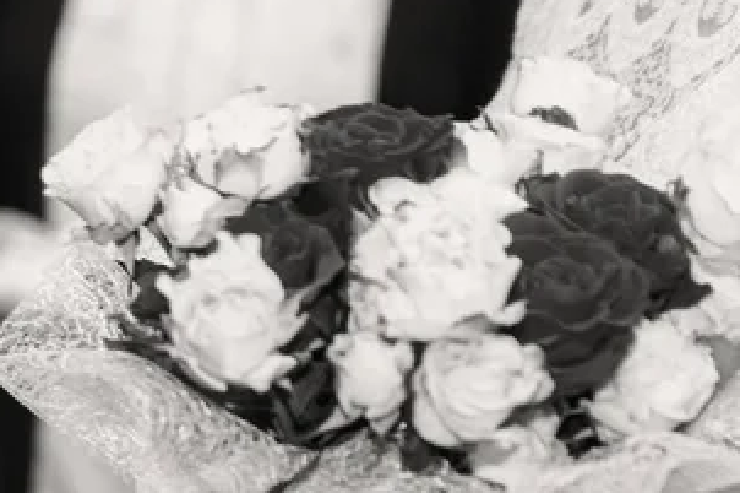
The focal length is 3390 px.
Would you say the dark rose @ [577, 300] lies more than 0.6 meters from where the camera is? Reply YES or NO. YES
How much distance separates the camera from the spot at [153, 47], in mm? Approx. 2074 millimeters
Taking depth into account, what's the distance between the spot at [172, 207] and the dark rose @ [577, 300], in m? Approx. 0.171 meters
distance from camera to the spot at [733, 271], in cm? Approx. 137.2 centimeters
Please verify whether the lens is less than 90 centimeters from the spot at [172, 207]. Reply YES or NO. NO
